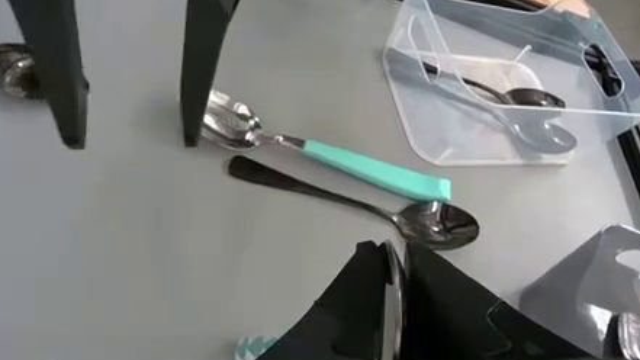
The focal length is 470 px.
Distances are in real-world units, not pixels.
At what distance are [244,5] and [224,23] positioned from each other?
27.7 cm

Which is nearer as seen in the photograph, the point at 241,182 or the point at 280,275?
the point at 280,275

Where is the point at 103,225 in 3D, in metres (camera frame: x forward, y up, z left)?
(0.263, -0.025, 0.116)

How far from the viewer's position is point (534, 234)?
35.6 cm

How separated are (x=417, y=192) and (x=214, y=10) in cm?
22.5

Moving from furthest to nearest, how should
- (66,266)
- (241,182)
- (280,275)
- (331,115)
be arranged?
(331,115) → (241,182) → (280,275) → (66,266)

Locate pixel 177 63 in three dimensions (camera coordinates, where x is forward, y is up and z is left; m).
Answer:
(0.336, 0.081, 0.098)

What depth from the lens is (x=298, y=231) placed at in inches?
11.64

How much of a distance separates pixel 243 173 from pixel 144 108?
2.97 inches

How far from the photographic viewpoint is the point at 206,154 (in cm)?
30.5

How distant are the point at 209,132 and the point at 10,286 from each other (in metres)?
0.132

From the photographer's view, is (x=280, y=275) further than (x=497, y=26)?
No

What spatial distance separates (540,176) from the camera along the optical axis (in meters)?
0.392

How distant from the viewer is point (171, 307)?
25.0 cm

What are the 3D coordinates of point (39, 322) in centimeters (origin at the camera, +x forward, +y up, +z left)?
(22.9, -6.7, 13.1)

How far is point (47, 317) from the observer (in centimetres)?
23.1

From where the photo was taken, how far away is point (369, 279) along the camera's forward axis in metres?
0.084

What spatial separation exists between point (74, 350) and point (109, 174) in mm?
97

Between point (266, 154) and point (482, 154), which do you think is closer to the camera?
point (266, 154)

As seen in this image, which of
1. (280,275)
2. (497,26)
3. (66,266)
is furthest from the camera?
(497,26)

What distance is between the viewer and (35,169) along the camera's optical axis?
0.879 feet

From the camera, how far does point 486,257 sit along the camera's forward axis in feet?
1.081

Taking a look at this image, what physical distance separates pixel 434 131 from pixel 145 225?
226 mm
